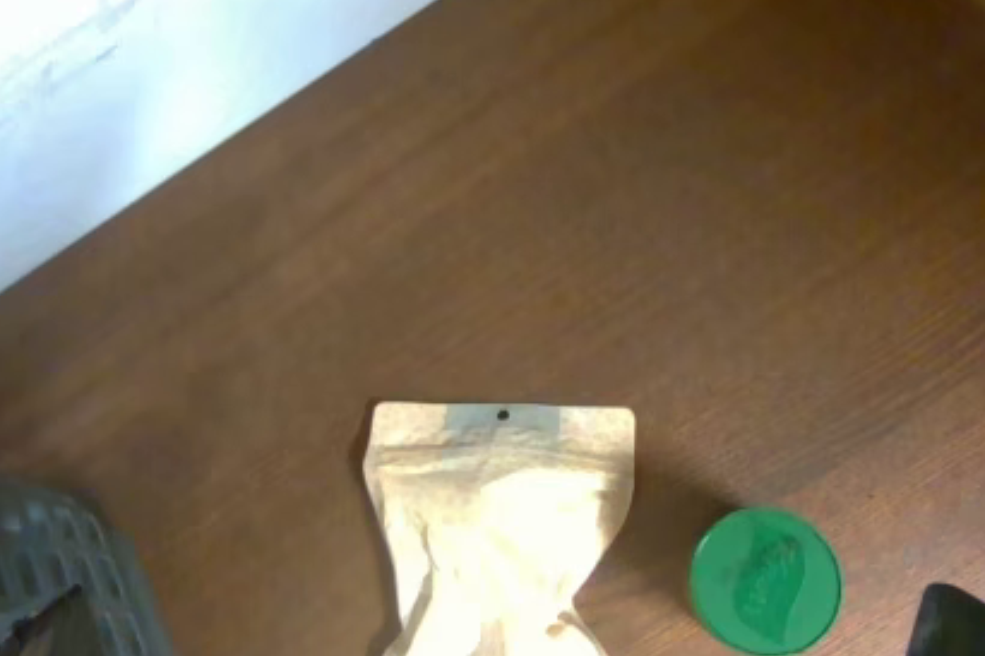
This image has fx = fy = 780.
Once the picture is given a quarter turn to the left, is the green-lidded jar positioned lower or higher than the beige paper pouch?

Higher.

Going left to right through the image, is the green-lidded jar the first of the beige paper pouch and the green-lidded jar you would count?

No.

